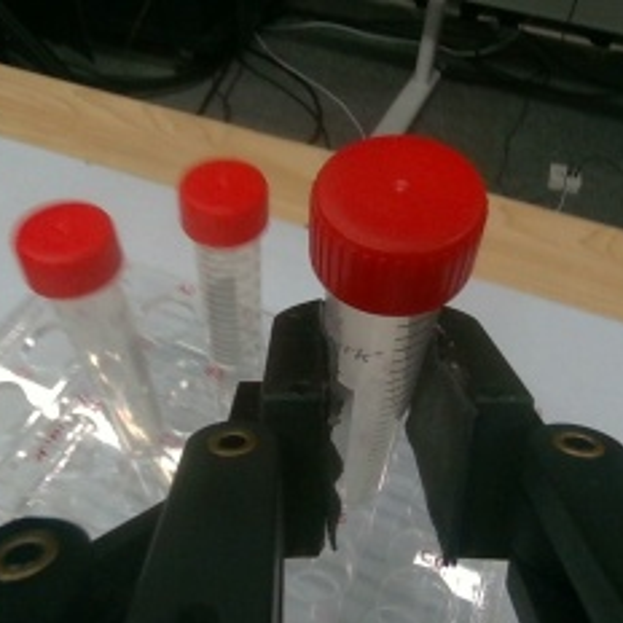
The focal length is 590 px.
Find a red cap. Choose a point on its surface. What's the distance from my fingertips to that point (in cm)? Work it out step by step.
Where the fingertips would meet: pixel (359, 355), depth ≈ 11.2 cm
Red cap: pixel (65, 248), depth ≈ 11.9 cm
Forward = object depth − fingertip depth = 11.9 − 11.2 = 0.7 cm
Right of the fingertips ≈ -5.9 cm
Down from the fingertips ≈ -2.1 cm
Total distance = √(forward² + right² + down²) = √(0.7² + (-5.9)² + (-2.1)²) = 6.3 cm
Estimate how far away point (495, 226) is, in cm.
35.2
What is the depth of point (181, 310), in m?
0.185
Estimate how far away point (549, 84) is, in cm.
164.6
